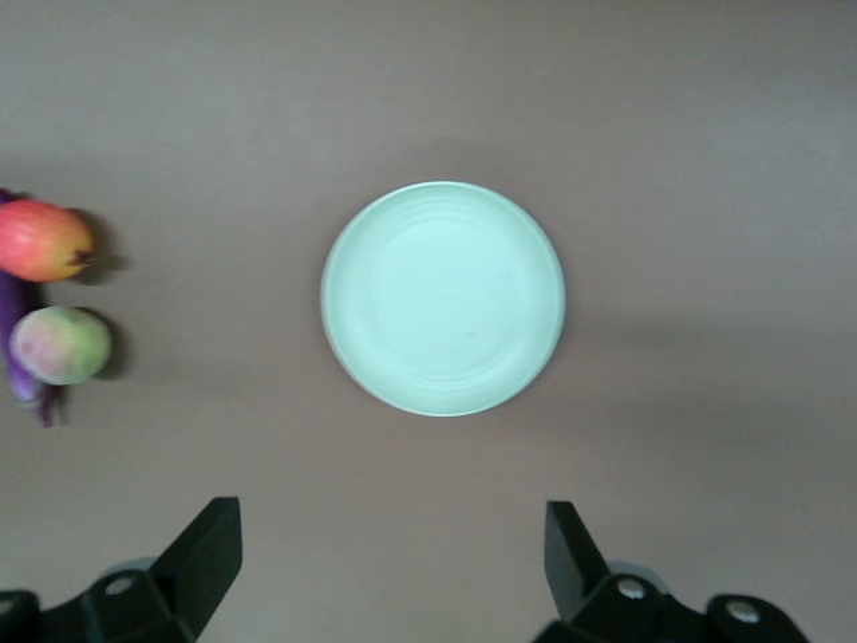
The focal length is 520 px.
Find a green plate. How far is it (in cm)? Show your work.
Pixel: (442, 298)
Endpoints: (320, 299), (565, 299)
Apparent size = 565 - 320 = 245 px
Actual size ≈ 23.2 cm
Depth = focal length * actual size / apparent size = 520 * 23.2 / 245 = 49.2 cm
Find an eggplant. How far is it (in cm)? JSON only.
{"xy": [11, 302], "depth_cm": 52.1}
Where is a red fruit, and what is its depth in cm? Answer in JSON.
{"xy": [43, 240], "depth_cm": 46.8}
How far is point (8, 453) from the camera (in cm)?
59.7
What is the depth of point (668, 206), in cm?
47.9
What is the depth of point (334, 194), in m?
0.502
